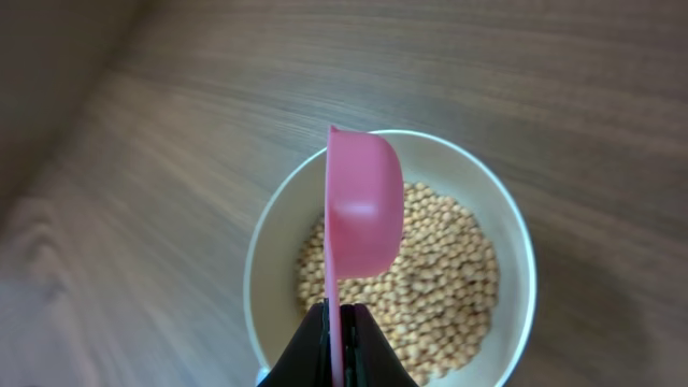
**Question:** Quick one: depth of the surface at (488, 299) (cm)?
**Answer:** Its depth is about 20.7 cm.

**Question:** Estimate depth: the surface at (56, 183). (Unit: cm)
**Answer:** It's 64.1 cm away.

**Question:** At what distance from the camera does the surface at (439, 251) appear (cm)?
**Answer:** Roughly 22.9 cm.

